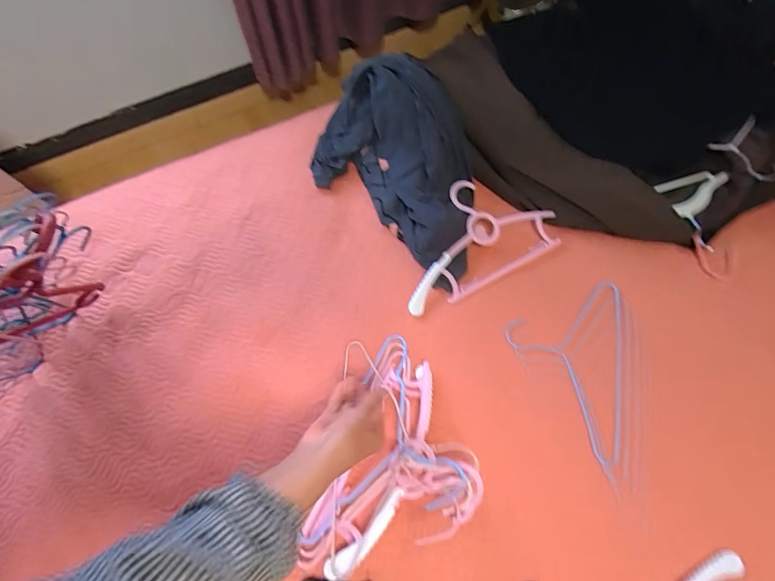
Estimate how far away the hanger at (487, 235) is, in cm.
67.1
